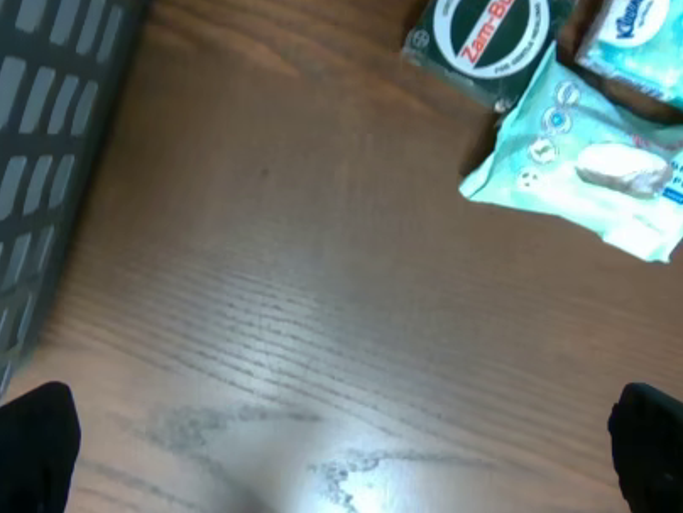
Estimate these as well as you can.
[request] If the gripper slid straight sideways into the green-and-white tissue pack, which side of the green-and-white tissue pack, as the camera sees it, would not take the hit, left or right?
[A] left [B] right
[reply] B
[request] Cropping in from just one edge, from which edge, bottom or top, would the green-and-white tissue pack survive longer than the teal wipes packet located at x=606, y=171?
[A] bottom [B] top
[reply] A
[request] To make the centring error on the round dark green tin located at x=491, y=21 worse, should the camera be rotated left or right?
[A] left [B] right
[reply] A
[request] Which has less clearance from the photo's top edge, the green-and-white tissue pack or the teal wipes packet located at x=606, y=171?
[A] the green-and-white tissue pack [B] the teal wipes packet
[reply] A
